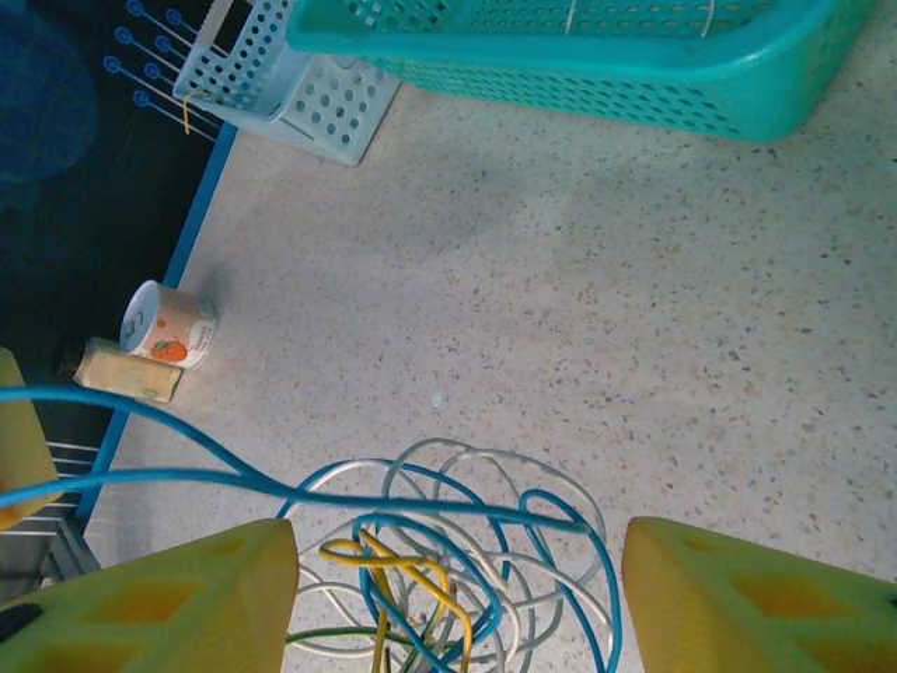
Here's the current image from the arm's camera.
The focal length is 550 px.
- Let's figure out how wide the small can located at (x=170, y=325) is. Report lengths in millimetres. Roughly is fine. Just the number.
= 89
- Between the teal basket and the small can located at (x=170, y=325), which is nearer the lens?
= teal basket
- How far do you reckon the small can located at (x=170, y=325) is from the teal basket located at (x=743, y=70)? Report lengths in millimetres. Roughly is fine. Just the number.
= 501
